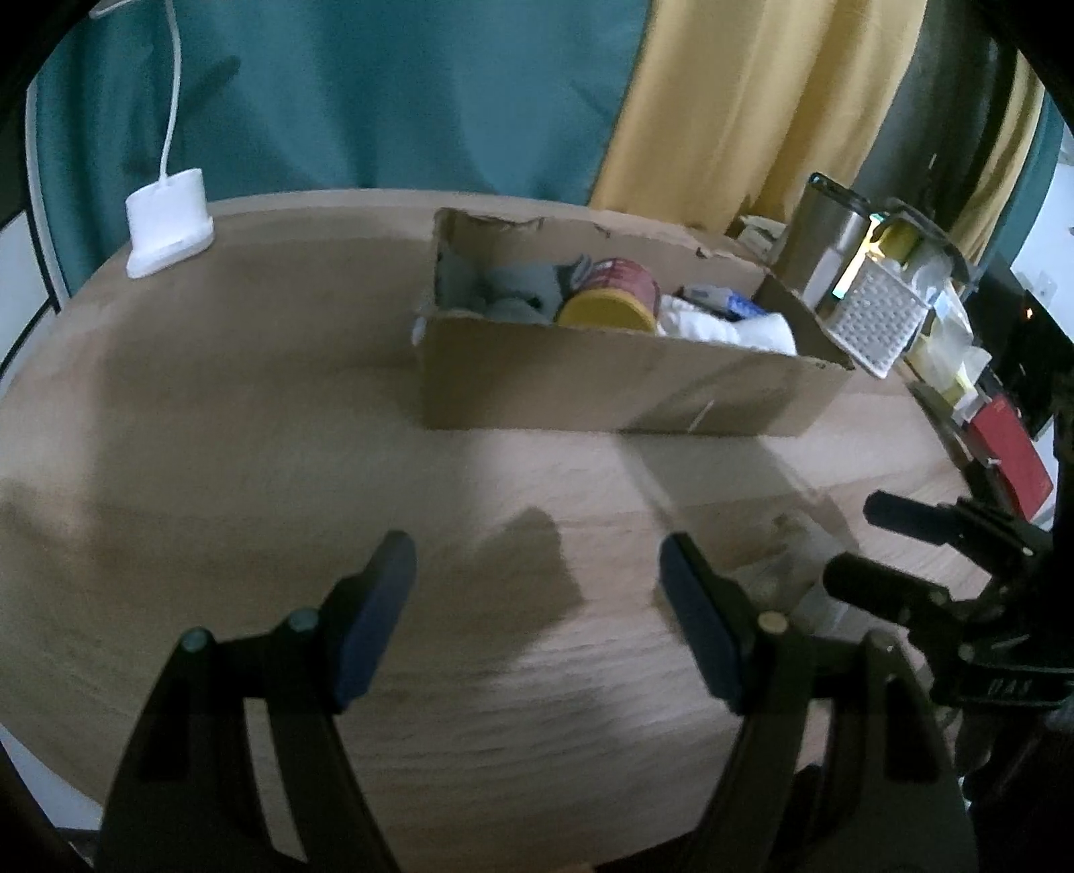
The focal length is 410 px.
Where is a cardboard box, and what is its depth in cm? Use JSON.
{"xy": [486, 374], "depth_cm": 16.9}
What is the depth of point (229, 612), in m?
0.118
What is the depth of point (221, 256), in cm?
27.4
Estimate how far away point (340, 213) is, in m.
0.357
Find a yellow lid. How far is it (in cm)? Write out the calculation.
Location: (598, 307)
Edge pixels: (564, 304), (652, 312)
Size in the image = √((652 − 564)² + (312 − 304)²) = 88 px
Actual size ≈ 4.6 cm
Depth = focal length × actual size / size in the image = 410 × 4.6 / 88 = 21.4 cm
